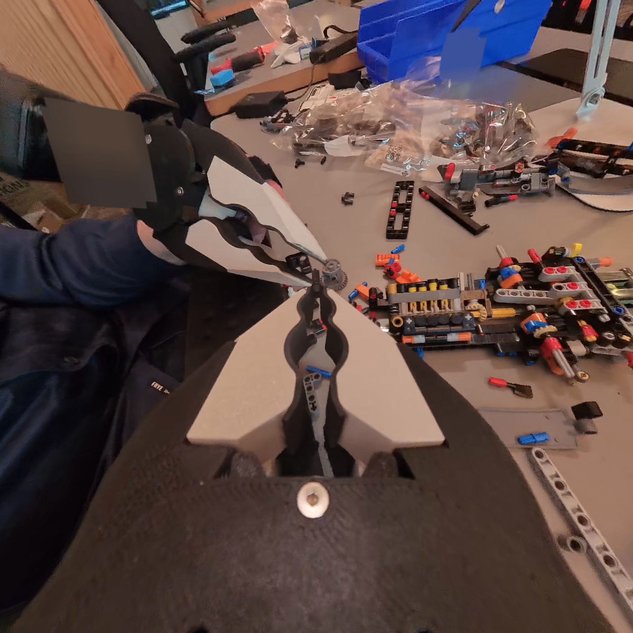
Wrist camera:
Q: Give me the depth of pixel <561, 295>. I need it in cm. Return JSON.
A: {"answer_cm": 19.0}
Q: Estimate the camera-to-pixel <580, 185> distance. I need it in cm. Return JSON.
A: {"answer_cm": 27.6}
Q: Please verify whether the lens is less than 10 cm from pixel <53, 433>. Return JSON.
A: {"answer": false}
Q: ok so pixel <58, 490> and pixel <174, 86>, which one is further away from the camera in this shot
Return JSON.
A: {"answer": "pixel <174, 86>"}
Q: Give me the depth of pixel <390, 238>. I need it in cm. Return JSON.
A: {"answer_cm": 30.0}
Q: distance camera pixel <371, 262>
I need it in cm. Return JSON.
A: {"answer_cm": 28.7}
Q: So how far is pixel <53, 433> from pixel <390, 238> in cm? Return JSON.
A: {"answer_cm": 40.0}
